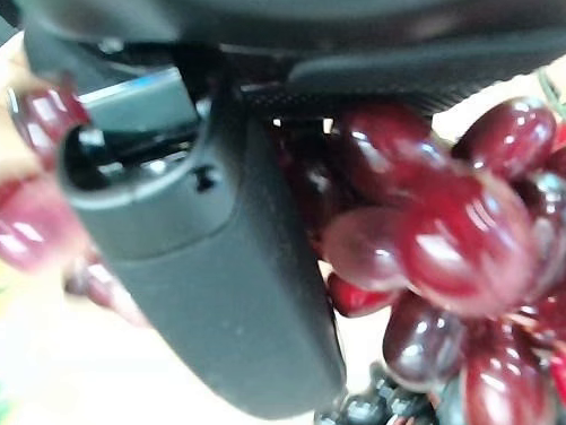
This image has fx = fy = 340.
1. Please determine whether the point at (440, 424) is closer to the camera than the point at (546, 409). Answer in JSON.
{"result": false}
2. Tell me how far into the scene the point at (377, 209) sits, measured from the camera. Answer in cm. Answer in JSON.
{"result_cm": 6.9}
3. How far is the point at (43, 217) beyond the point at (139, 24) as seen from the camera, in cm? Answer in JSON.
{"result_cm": 4.4}
